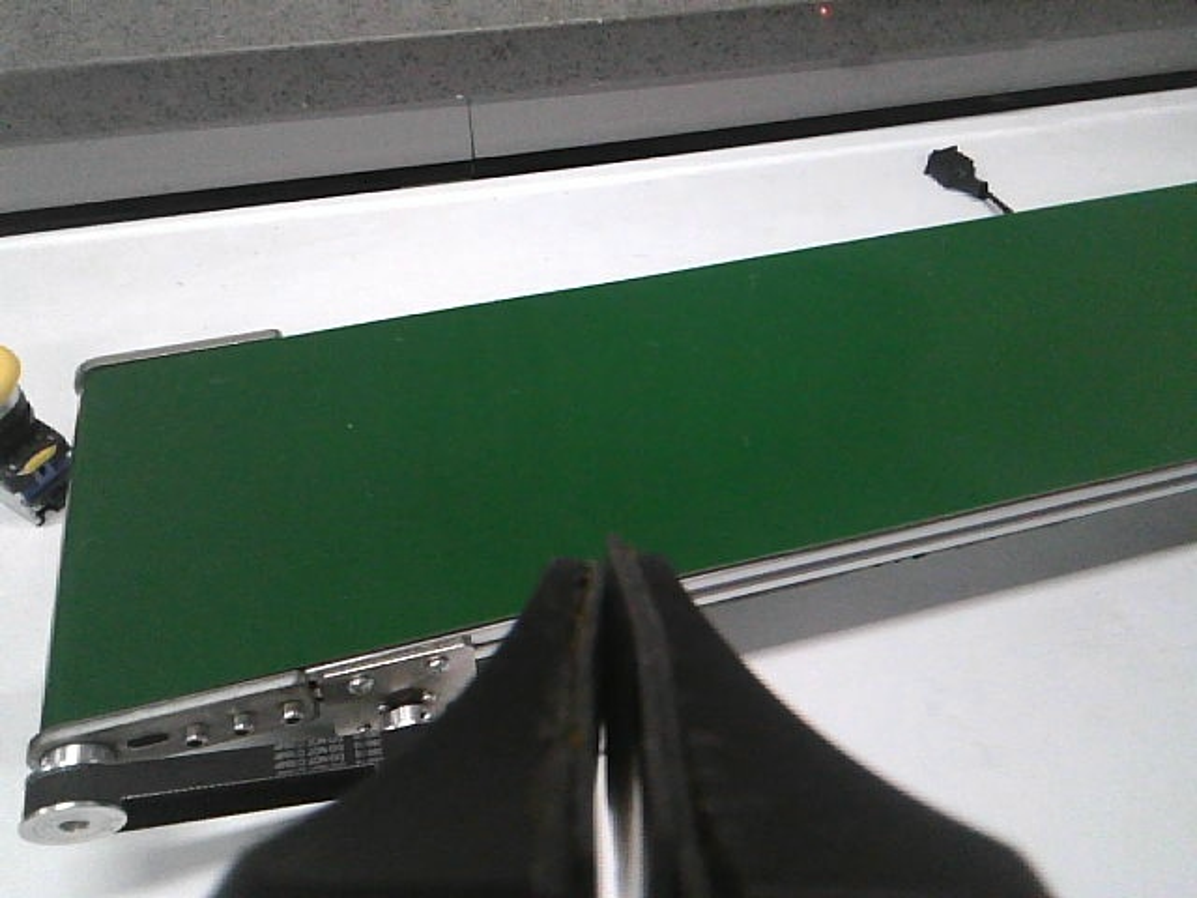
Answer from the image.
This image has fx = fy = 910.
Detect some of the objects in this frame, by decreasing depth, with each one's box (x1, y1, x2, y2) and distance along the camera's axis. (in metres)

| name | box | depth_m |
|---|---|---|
| black cable connector | [924, 146, 1014, 213] | 0.559 |
| green rectangular board | [43, 185, 1197, 726] | 0.326 |

